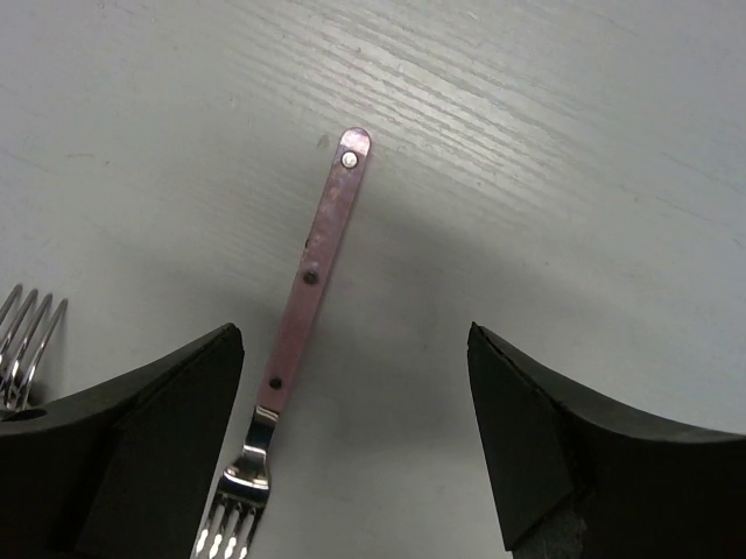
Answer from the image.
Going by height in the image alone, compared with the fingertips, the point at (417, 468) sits lower.
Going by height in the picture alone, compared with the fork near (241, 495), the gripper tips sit higher.
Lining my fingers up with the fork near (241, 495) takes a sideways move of 5.3 cm to the left.
